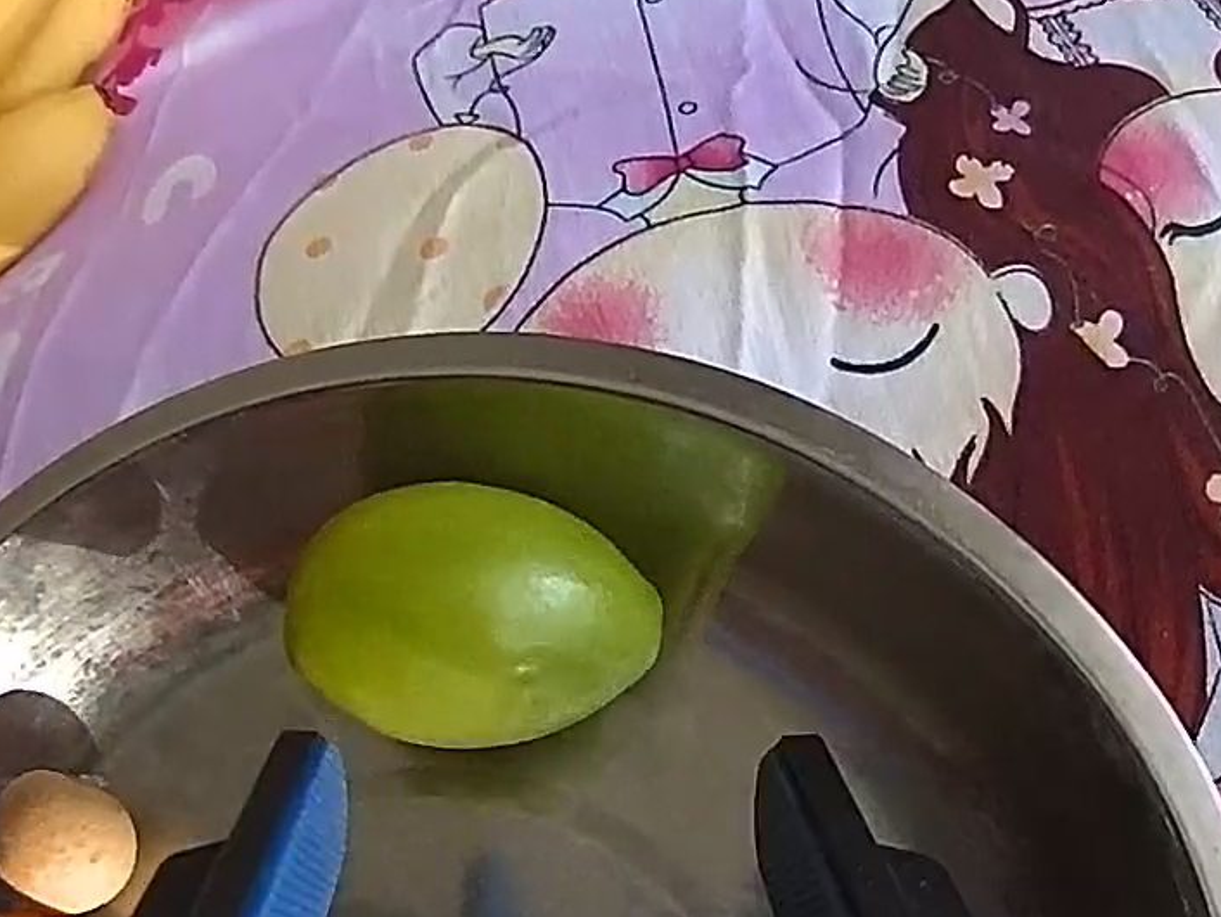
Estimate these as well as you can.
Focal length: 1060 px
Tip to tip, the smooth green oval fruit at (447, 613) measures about 5 cm.
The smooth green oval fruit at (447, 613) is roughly 4 cm across.
